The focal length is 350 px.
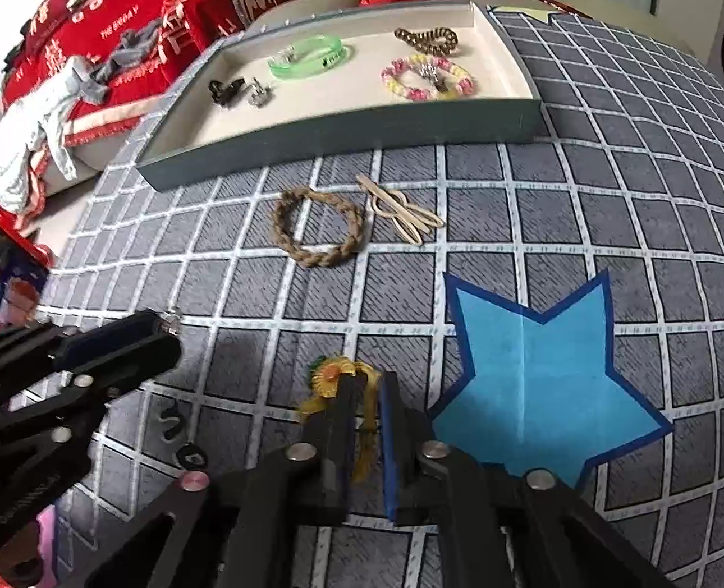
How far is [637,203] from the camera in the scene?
155 millimetres

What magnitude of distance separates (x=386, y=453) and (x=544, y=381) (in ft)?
0.290

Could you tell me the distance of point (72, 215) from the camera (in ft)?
4.490

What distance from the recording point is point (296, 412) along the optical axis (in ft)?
0.489

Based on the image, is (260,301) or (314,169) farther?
(314,169)

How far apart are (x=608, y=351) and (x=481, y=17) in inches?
12.34

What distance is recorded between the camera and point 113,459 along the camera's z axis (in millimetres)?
155

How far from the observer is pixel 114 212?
0.865ft

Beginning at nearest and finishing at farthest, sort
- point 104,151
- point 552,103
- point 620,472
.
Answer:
point 620,472
point 552,103
point 104,151

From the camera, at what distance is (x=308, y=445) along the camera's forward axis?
0.273 feet

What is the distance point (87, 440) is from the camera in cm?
8.5

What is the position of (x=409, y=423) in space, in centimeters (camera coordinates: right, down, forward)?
(1.4, 3.7, 9.3)

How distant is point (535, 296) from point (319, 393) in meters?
0.108

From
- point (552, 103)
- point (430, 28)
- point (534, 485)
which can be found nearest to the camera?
point (534, 485)

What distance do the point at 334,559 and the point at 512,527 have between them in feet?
0.310

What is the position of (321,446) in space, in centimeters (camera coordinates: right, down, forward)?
(-1.1, 4.1, 8.6)

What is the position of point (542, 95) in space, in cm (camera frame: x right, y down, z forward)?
(14.0, -15.5, 20.9)

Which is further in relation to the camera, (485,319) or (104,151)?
(104,151)

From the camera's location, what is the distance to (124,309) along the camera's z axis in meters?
0.203

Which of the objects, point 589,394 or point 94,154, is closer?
point 589,394

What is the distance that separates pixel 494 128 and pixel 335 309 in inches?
5.64

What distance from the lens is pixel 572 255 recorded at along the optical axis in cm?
15.2

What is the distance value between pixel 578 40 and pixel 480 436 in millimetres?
410
